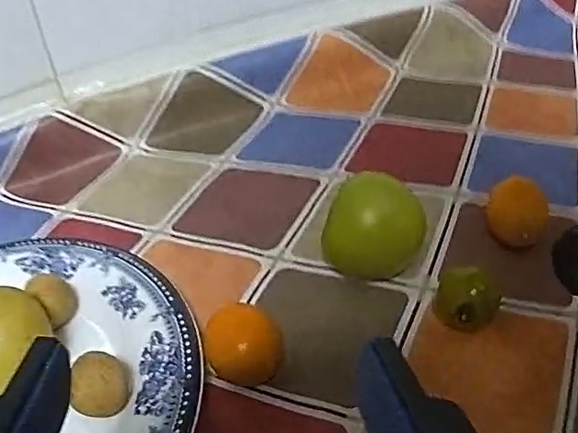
Can I get the width of the small round orange located at column 242, row 339 in inches? Digits only.
1.3
What is the distance between the camera and the small round orange located at column 242, row 339 in inches? Digits only.
8.6
